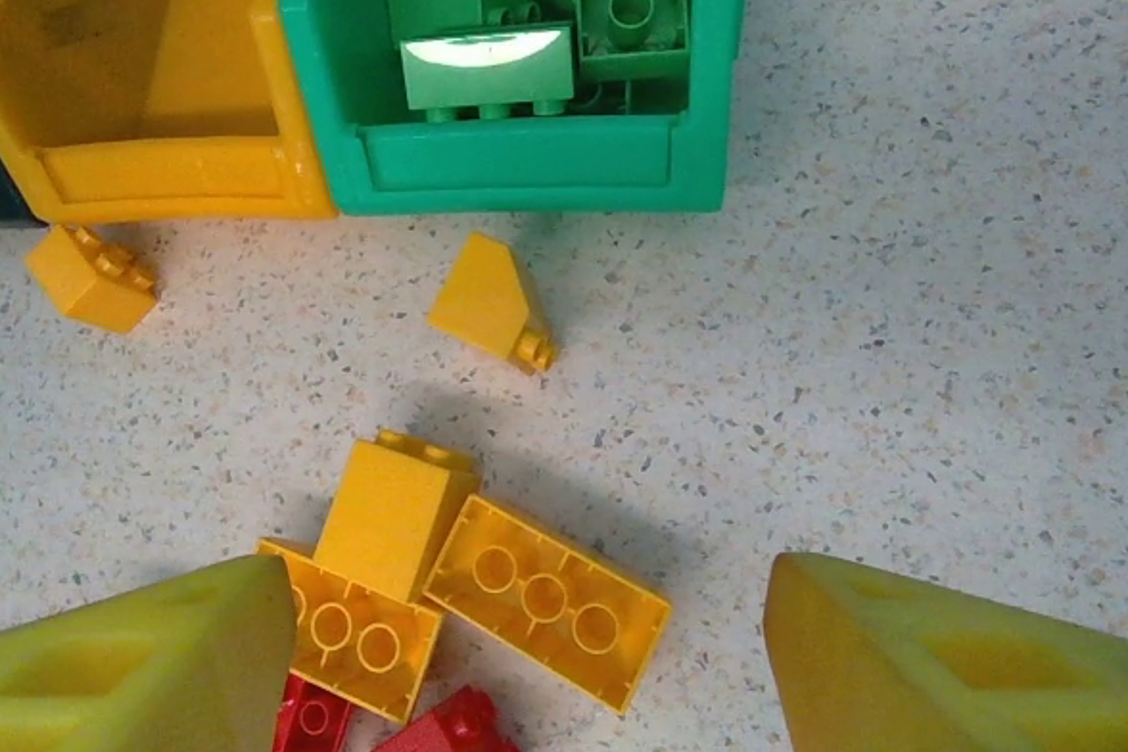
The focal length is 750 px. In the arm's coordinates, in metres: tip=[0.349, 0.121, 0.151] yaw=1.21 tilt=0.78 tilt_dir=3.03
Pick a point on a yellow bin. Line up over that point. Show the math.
Yellow bin: at (133, 91)
Going straight down, the gripper lands at: (638, 563)
Gap right in the picture ≈ -0.191 m
Gap up in the picture ≈ 0.181 m
Picture right, in the arm's axes = (cos(yaw), sin(yaw)) = (cos(1.21), sin(1.21)) = (0.353, 0.936)
Picture up, in the arm's axes = (-sin(yaw), cos(yaw)) = (-0.936, 0.353)
Move = gap right × picture right + gap up × picture up = -0.191 × (0.353, 0.936) + 0.181 × (-0.936, 0.353) = (-0.237, -0.115) m
Goal = tip + move = (0.349, 0.121) + (-0.237, -0.115) = (0.112, 0.006) m
Length of the move = √((-0.237)² + (-0.115)²) = 0.263 m
Lined up before the move (within 0.02 m)? 0.263 ≥ 0.02, so no
